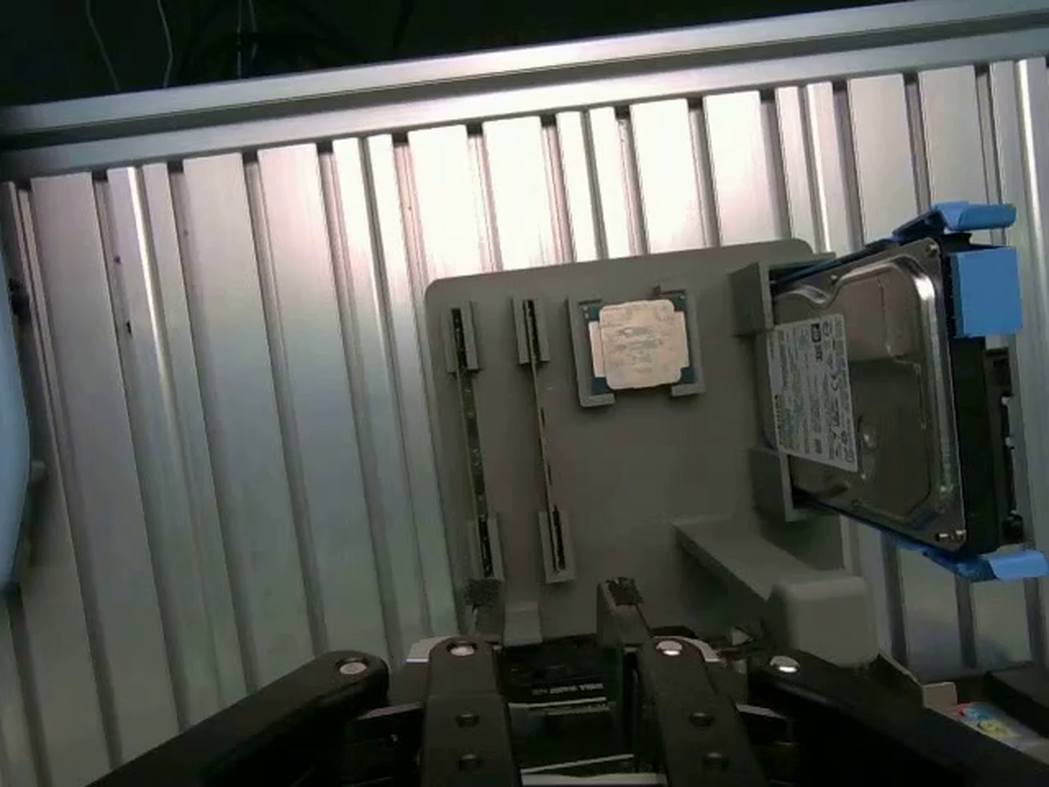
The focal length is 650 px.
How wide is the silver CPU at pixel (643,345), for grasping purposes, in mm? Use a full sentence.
Side to side, the width of the silver CPU at pixel (643,345) is about 50 mm.

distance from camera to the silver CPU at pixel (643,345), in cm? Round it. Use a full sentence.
The depth of the silver CPU at pixel (643,345) is 33 cm.

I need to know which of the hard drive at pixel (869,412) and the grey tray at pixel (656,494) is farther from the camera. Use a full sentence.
Of the hard drive at pixel (869,412) and the grey tray at pixel (656,494), the more remote from the camera is the grey tray.

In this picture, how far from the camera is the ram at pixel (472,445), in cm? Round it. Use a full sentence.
The camera sees the ram at pixel (472,445) at a depth of 33 cm.

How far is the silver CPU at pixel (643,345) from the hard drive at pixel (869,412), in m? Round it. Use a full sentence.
distance from the silver CPU at pixel (643,345) to the hard drive at pixel (869,412) is roughly 0.12 m

